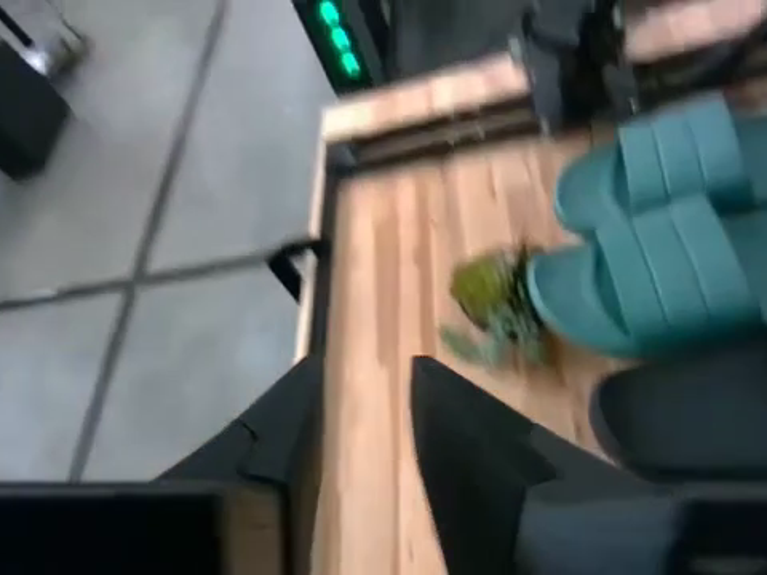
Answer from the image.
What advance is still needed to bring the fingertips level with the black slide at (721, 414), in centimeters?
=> The black slide at (721, 414) lies ahead of the gripper tips, along the gripper axis, by 18.2 cm.
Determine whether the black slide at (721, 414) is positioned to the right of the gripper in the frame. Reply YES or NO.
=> YES.
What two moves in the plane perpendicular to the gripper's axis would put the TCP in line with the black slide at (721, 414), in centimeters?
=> Aligning the claw with the black slide at (721, 414) in the gripper frame takes 23.7 cm right and 12.8 cm down.
